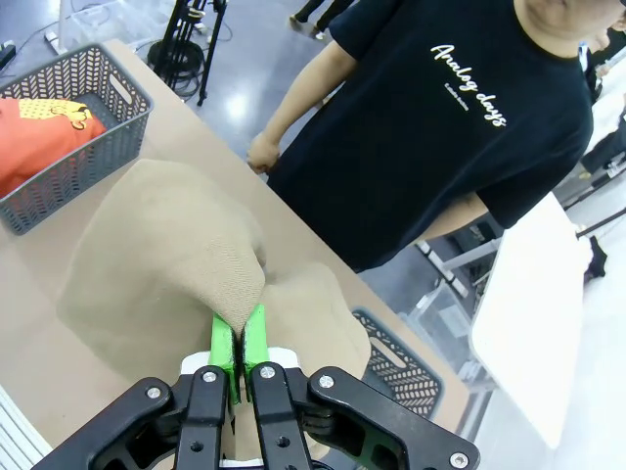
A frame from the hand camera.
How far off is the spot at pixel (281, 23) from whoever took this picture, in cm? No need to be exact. 246 cm
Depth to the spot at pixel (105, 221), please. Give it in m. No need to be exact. 0.14 m
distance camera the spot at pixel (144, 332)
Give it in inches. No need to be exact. 6 in
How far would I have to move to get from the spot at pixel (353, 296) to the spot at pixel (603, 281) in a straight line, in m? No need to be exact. 1.99 m
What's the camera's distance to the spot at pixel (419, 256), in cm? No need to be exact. 208 cm
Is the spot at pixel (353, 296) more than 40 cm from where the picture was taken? yes
